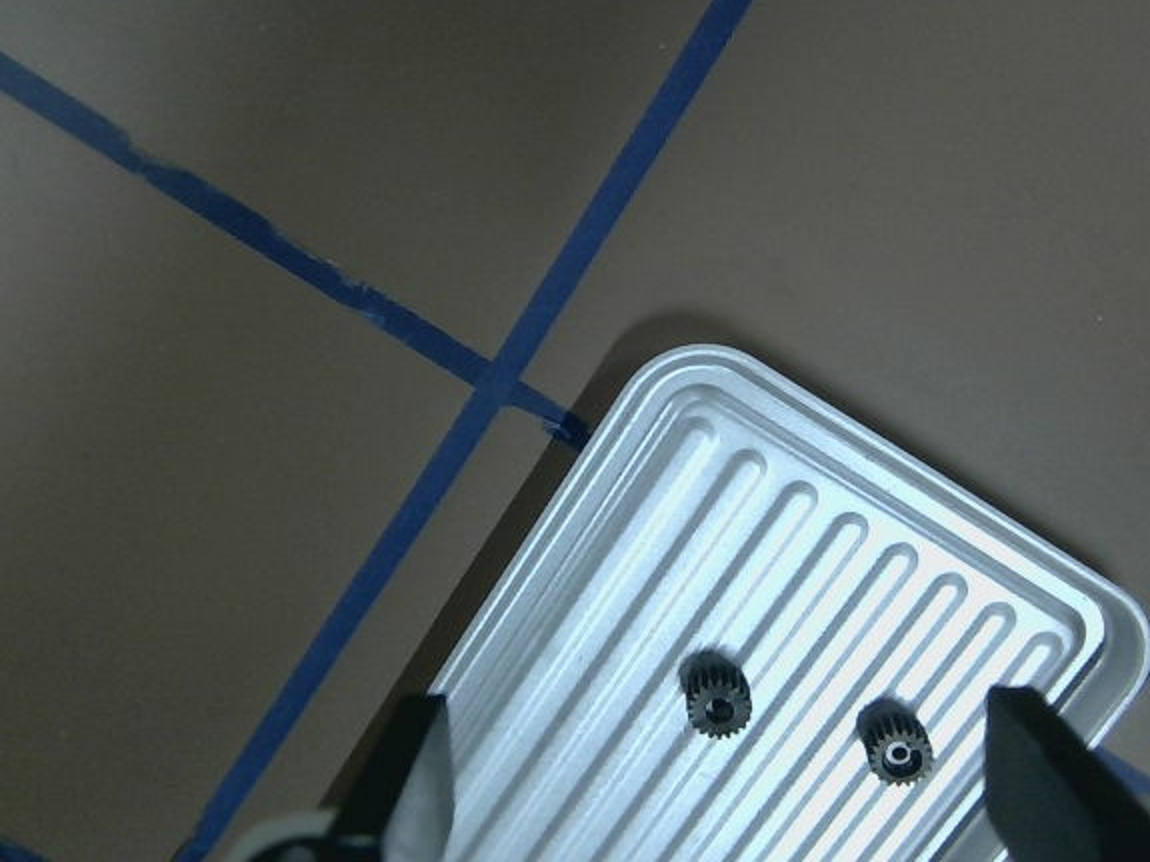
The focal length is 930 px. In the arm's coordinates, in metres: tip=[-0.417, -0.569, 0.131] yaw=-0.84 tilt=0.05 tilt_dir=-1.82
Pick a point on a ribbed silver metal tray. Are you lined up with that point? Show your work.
Ribbed silver metal tray: pixel (731, 517)
Going straight down, the gripper lands at: (669, 492)
Gap right in the image ≈ 0.020 m
Gap up in the image ≈ -0.010 m
Image right, in the arm's axes = (cos(yaw), sin(yaw)) = (cos(-0.84), sin(-0.84)) = (0.667, -0.745)
Image up, in the arm's axes = (-sin(yaw), cos(yaw)) = (0.745, 0.667)
Move = gap right * image right + gap up * image up = 0.020 * (0.667, -0.745) + (-0.010) * (0.745, 0.667) = (0.006, -0.022) m
Goal = tip + move = (-0.417, -0.569) + (0.006, -0.022) = (-0.411, -0.591) m
Distance to move = sqrt(0.006^2 + (-0.022)^2) = 0.023 m
Lined up (within 0.02 m)? 0.023 >= 0.02, so no
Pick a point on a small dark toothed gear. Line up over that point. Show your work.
Small dark toothed gear: pixel (717, 693)
Going straight down, the gripper lands at: (669, 492)
Gap right in the image ≈ 0.014 m
Gap up in the image ≈ -0.067 m
Image right, in the arm's axes = (cos(yaw), sin(yaw)) = (cos(-0.84), sin(-0.84)) = (0.667, -0.745)
Image up, in the arm's axes = (-sin(yaw), cos(yaw)) = (0.745, 0.667)
Move = gap right * image right + gap up * image up = 0.014 * (0.667, -0.745) + (-0.067) * (0.745, 0.667) = (-0.041, -0.055) m
Goal = tip + move = (-0.417, -0.569) + (-0.041, -0.055) = (-0.458, -0.624) m
Distance to move = sqrt((-0.041)^2 + (-0.055)^2) = 0.069 m
Lined up to begin with (within 0.02 m)? 0.069 >= 0.02, so no
